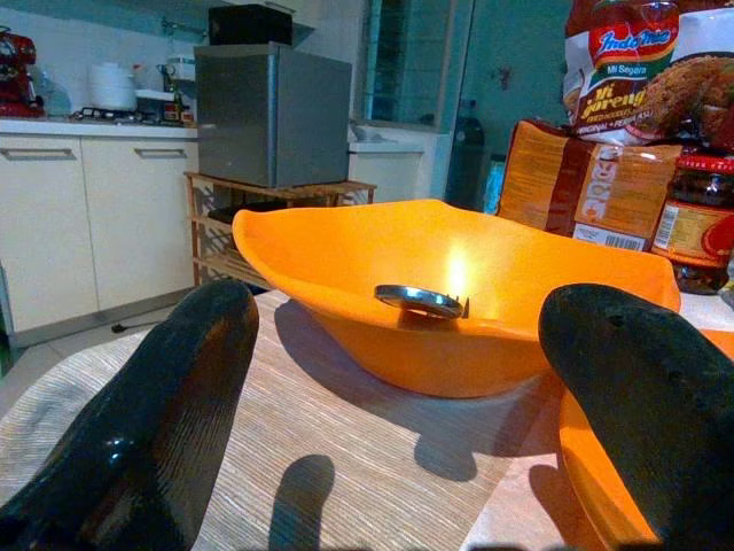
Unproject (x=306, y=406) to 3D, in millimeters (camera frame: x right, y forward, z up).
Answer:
(-24, 187, -56)

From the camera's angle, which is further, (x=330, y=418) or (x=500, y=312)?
(x=500, y=312)

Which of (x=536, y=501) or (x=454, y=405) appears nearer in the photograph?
(x=536, y=501)

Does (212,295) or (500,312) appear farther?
(500,312)

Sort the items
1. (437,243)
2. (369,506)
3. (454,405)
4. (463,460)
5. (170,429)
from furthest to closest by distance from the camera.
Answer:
(437,243) > (454,405) > (463,460) > (369,506) > (170,429)

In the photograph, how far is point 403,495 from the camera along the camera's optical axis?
0.484ft

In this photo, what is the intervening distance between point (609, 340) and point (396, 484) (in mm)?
98

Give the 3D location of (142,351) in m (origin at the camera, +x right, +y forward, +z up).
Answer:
(-0.033, 0.069, -0.013)

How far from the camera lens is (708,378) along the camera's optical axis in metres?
0.064

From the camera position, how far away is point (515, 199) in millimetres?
529

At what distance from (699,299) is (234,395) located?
42.5 cm

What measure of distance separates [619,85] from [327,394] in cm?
42.3

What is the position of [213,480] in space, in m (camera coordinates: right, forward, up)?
(-0.025, 0.077, -0.035)

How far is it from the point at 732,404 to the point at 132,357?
0.082 meters

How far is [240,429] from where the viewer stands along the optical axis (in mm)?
171

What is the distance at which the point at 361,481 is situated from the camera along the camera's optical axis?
15.2cm

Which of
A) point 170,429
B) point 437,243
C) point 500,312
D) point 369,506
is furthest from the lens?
point 437,243

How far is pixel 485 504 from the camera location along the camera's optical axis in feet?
0.482

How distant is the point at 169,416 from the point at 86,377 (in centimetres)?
17.0

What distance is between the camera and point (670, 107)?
42.0 centimetres

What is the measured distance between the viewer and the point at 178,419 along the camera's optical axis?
0.063 meters

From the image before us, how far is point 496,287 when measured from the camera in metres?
0.274

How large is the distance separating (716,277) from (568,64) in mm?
256
